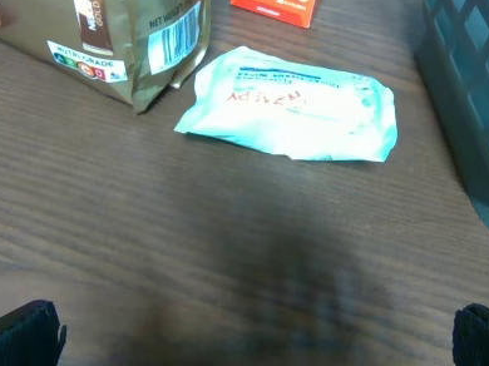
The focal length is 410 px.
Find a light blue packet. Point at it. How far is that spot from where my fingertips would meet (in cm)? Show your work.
Where the fingertips would meet: pixel (252, 325), depth ≈ 9.5 cm
Light blue packet: pixel (305, 112), depth ≈ 23.4 cm
Forward = object depth - fingertip depth = 23.4 - 9.5 = 13.9 cm
Right of the fingertips ≈ 2.9 cm
Down from the fingertips ≈ -7.4 cm
Distance = sqrt(forward^2 + right^2 + down^2) = sqrt(13.9^2 + 2.9^2 + (-7.4)^2) = 16.0 cm
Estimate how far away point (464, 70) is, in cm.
24.8
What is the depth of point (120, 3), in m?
0.20
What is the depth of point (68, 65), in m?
0.24
